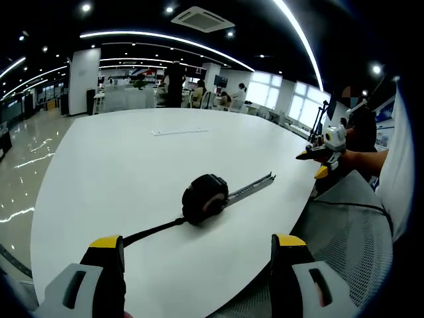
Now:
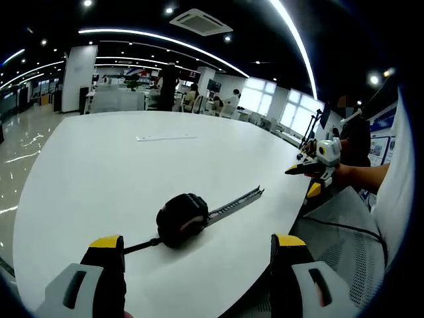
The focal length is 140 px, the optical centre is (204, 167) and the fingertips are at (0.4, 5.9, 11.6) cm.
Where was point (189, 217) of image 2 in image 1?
[212, 194]
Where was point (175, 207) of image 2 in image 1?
[199, 186]
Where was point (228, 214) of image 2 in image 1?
[244, 196]
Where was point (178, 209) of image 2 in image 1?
[202, 187]
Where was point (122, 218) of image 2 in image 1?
[141, 209]
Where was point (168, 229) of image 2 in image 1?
[192, 207]
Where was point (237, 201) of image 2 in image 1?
[252, 185]
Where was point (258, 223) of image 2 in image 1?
[272, 205]
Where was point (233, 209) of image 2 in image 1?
[248, 192]
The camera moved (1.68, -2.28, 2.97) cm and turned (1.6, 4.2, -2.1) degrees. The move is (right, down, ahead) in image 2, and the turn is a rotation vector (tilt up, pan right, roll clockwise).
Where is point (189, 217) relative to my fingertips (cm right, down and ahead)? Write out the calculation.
In image 1: (212, 194)
Lens distortion: too large to triangulate
Estimated depth ≈ 18.9 cm
Right of the camera ≈ -2.2 cm
Down from the camera ≈ 7.0 cm
Offset = (right, down, depth) - fingertips = (-2.2, 7.0, 18.9) - (0.4, 5.9, 11.6) = (-2.6, 1.1, 7.3) cm
Between the fingers? no
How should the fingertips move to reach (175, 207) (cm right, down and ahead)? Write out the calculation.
In image 1: (199, 186)
Lens distortion: too large to triangulate
Estimated depth ≈ 19.5 cm
Right of the camera ≈ -4.3 cm
Down from the camera ≈ 5.8 cm
Offset = (right, down, depth) - fingertips = (-4.3, 5.8, 19.5) - (0.4, 5.9, 11.6) = (-4.7, -0.1, 7.9) cm
Between the fingers? no
